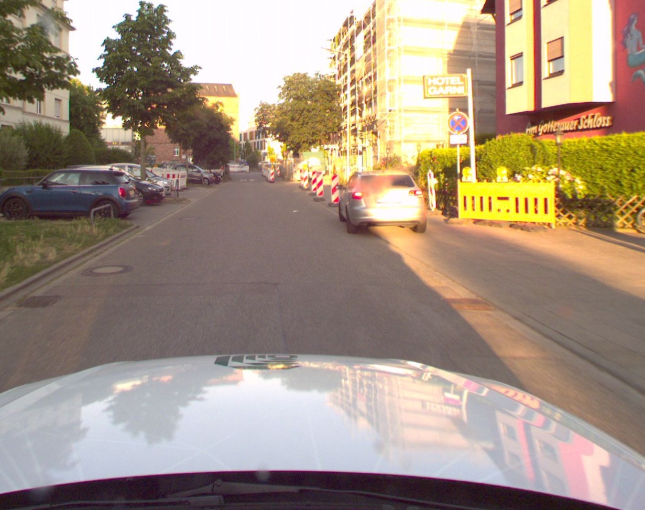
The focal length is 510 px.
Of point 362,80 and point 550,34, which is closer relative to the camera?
point 550,34

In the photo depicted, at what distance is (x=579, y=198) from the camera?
13696 mm

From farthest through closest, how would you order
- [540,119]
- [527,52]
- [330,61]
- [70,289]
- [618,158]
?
[330,61] → [540,119] → [527,52] → [618,158] → [70,289]

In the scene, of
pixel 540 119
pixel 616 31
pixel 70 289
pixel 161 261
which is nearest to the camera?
pixel 70 289

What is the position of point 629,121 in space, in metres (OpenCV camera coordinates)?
(10.24, -4.59, 18.40)

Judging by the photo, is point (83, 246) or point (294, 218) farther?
point (294, 218)

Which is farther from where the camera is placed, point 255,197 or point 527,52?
point 255,197

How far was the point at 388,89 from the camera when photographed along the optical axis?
36651 millimetres

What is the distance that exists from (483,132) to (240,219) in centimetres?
2860

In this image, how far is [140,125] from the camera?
67.2 feet

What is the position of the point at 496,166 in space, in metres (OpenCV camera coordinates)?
(4.91, -2.58, 15.35)

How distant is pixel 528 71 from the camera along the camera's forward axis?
70.1 ft

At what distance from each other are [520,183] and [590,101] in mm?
6990

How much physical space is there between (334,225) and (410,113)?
23851mm

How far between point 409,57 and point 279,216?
2364cm

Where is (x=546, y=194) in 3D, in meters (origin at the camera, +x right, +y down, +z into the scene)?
(5.07, -1.47, 12.56)

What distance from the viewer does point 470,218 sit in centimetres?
1354

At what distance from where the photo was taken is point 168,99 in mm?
19208

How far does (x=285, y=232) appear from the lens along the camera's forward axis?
1198cm

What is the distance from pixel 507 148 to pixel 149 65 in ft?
45.8

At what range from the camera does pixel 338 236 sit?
38.2 ft

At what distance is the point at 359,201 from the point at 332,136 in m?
46.0

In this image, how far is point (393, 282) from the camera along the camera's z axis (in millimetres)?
7118
